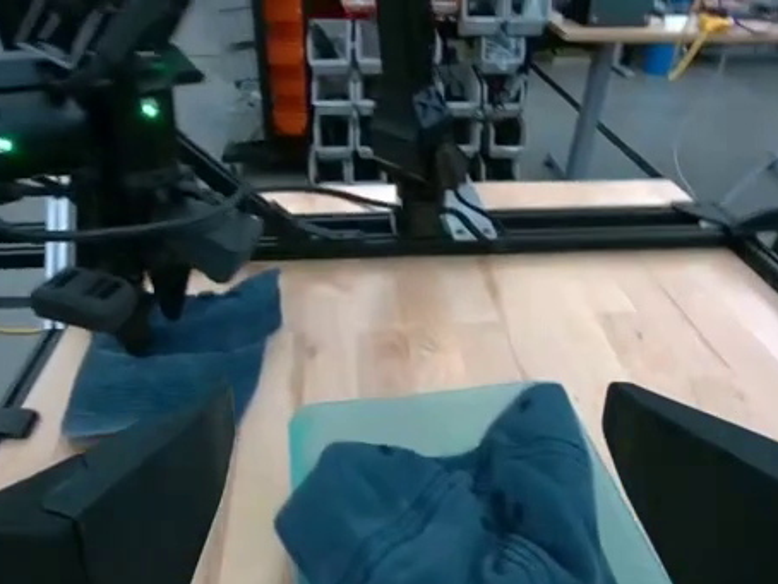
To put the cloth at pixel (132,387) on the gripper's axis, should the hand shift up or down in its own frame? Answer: down
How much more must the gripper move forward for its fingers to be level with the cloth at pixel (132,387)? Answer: 0.272m
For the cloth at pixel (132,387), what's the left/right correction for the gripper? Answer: left: 0.184m
